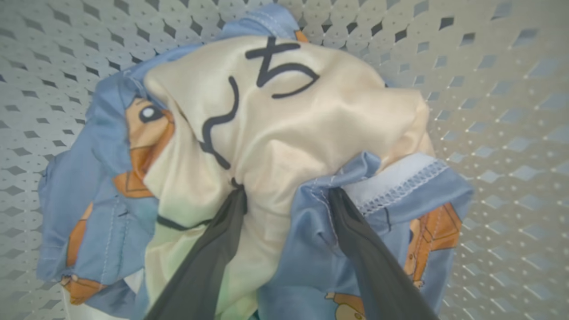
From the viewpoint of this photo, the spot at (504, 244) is 14.4 cm away.
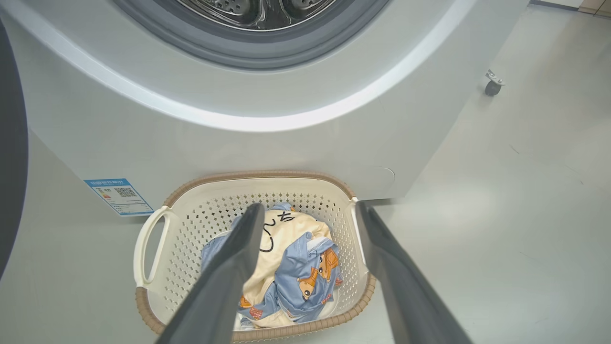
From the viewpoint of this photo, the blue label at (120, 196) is 39.3 cm away.
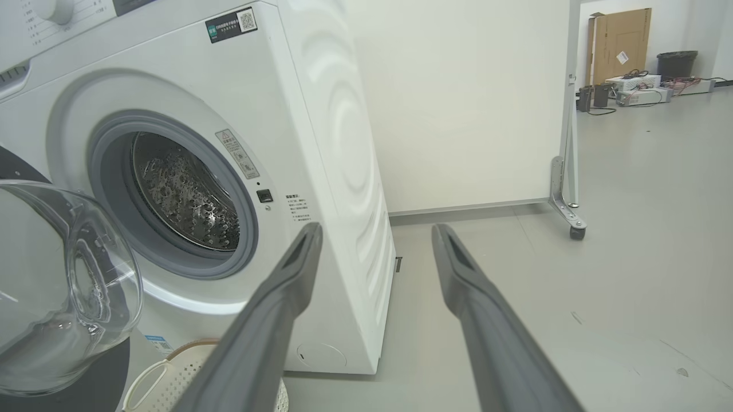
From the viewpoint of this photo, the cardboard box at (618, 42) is 219.1 cm away.
